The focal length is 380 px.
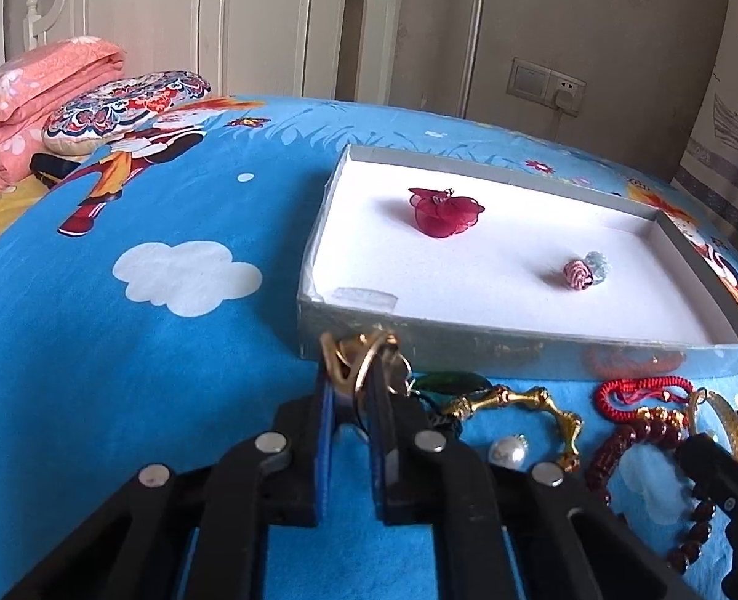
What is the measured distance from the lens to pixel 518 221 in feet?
0.847

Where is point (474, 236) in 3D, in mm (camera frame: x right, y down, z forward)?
(68, -41, 237)

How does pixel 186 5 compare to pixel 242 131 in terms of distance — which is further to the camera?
pixel 186 5

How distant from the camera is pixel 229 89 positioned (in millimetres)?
833

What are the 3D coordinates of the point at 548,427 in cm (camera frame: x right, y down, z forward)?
(7.6, 5.4, 14.1)

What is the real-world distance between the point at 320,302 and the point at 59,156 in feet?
2.365

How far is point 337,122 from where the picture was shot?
0.394m

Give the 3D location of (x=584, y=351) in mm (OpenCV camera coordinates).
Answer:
(92, 23, 142)

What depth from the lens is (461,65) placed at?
71.1cm

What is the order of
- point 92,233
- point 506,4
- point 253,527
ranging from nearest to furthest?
point 253,527, point 92,233, point 506,4

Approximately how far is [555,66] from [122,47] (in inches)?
48.07

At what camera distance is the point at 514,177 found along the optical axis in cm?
26.9

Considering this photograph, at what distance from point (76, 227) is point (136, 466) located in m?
0.193

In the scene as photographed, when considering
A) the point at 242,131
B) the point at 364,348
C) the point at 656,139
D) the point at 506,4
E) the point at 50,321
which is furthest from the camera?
the point at 656,139

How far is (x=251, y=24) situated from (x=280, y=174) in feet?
2.418

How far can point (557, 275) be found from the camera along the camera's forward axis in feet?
0.724

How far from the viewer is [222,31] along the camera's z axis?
0.732 meters

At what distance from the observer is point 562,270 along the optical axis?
22.5 centimetres

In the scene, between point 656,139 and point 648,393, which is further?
point 656,139

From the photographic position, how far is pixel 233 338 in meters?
0.159

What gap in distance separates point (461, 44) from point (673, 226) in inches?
25.94

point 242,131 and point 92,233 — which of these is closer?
point 92,233

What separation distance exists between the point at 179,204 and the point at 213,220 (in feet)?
0.126
